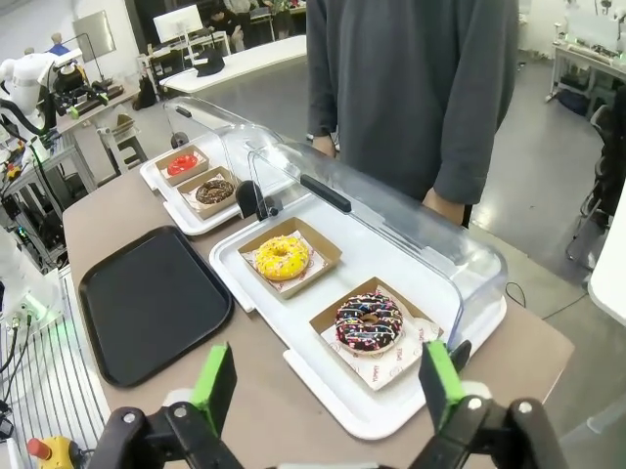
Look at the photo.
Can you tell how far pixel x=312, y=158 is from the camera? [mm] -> 531 millimeters
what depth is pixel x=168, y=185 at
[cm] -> 88.1 centimeters
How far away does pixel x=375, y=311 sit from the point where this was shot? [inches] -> 18.8 inches
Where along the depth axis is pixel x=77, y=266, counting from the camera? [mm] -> 706 millimeters
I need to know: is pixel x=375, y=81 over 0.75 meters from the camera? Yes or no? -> no
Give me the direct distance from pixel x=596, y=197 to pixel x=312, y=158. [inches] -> 66.3 inches
